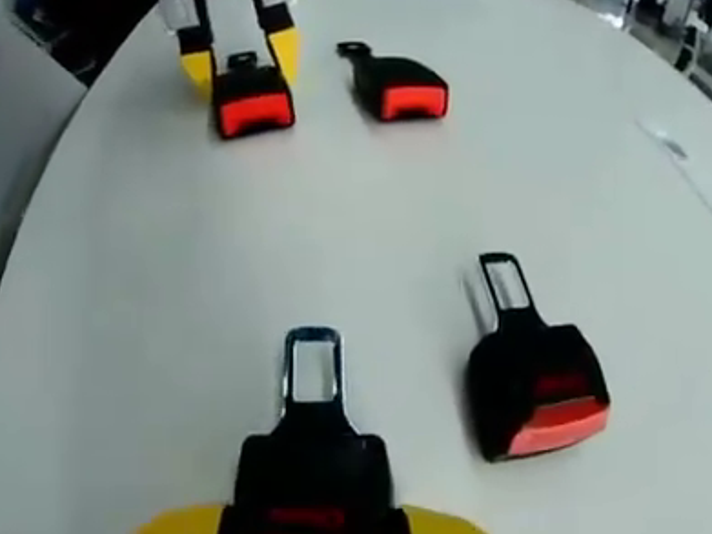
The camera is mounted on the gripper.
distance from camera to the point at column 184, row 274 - 17 centimeters
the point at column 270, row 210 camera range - 20 centimeters
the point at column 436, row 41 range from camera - 36 centimeters
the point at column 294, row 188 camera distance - 21 centimeters
